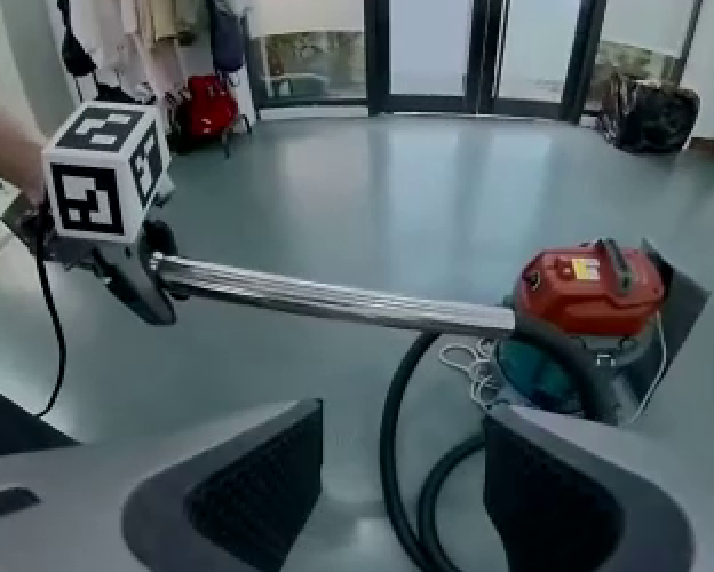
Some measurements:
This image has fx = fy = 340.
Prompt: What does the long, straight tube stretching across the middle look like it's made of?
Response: It looks like shiny metal.

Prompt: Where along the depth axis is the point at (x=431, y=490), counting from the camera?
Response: approx. 2.4 ft

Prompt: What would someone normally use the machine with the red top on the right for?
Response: It looks like a vacuum cleaner, which is used for sucking up dust and dirt.

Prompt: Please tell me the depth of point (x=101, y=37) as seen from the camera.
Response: approx. 5.6 ft

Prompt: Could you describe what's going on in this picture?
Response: A gripper's two jaws are in the foreground of a room with a shiny grey-green floor, facing a red-topped vacuum cleaner with a black hose and a metal tube. At the left, a hand is by a device topped with a cube covered in black-and-white markers. Clothes and bags hang by the wall at the back, near glass doors.

